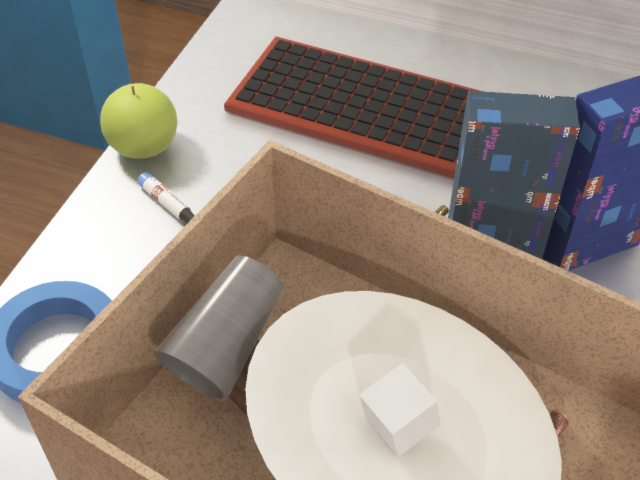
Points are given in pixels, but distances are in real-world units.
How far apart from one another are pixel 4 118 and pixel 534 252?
1.715 metres

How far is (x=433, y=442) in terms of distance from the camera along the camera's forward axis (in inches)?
26.22

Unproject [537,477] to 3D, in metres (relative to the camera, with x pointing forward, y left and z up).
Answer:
(0.654, -0.156, -0.170)

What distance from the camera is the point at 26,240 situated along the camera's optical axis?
197.2 cm

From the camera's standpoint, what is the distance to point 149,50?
7.907ft

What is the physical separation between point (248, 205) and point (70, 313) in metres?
0.187

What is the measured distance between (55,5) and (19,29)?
141 millimetres

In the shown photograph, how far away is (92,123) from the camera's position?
6.876 feet

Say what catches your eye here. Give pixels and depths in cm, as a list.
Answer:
- keyboard (355, 104): 96.7 cm
- marker (165, 197): 88.0 cm

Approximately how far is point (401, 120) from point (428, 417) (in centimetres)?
40.8

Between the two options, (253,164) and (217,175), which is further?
(217,175)

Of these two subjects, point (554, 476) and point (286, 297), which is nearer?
point (554, 476)

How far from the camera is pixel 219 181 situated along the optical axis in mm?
915

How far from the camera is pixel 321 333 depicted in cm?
70.1

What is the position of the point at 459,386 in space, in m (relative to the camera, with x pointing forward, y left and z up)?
(0.712, -0.109, -0.114)

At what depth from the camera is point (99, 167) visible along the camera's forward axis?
3.044 feet

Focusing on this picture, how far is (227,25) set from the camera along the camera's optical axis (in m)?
1.087

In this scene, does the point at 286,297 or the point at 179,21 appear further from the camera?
the point at 179,21
